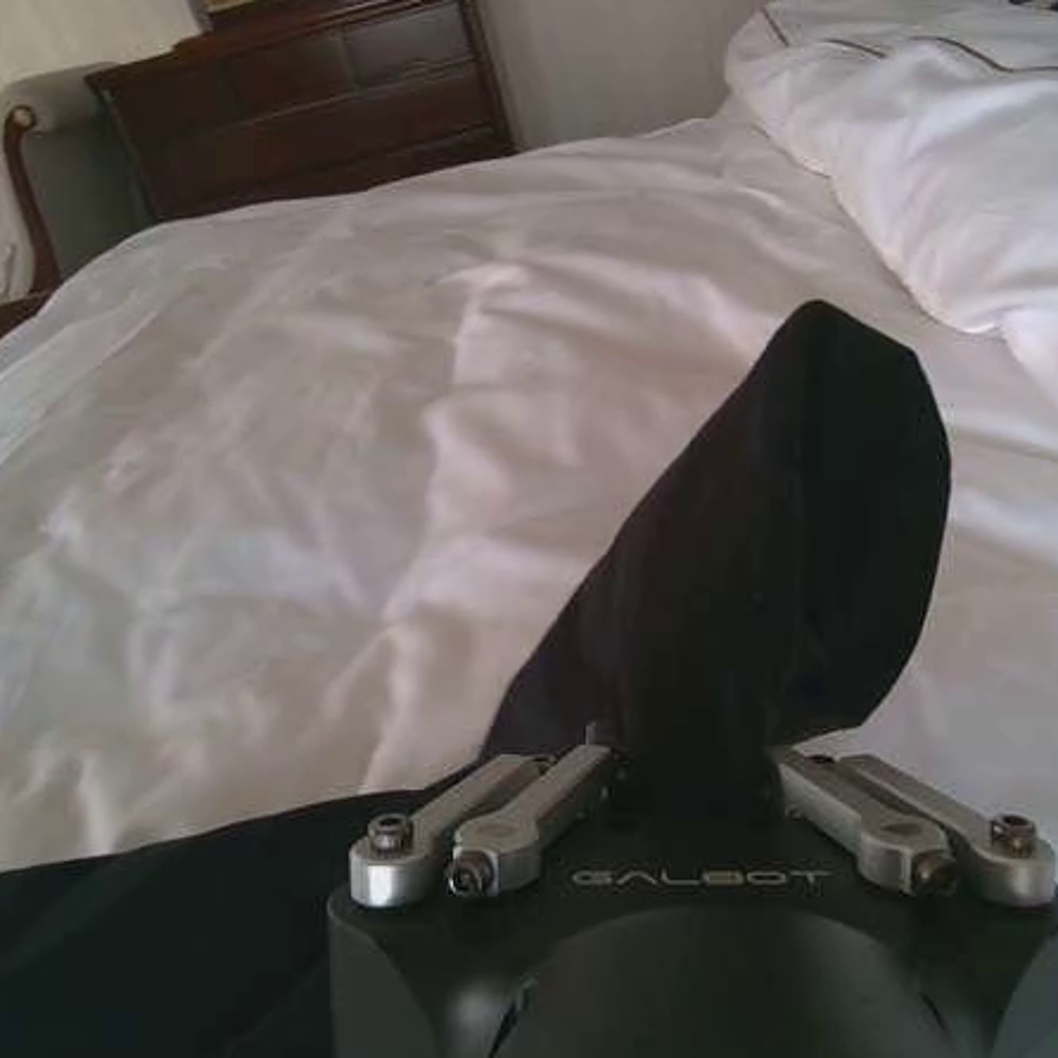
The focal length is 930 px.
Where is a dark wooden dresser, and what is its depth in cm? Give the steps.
Pixel: (366, 88)
Edges: (126, 145), (490, 57)
Apparent size = √((490 - 126)² + (145 - 57)²) = 374 px
True size ≈ 114.3 cm
Depth = focal length × true size / apparent size = 930 × 114.3 / 374 = 284.2 cm
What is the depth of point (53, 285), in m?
2.72
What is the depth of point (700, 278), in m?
0.73
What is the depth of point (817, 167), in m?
0.92
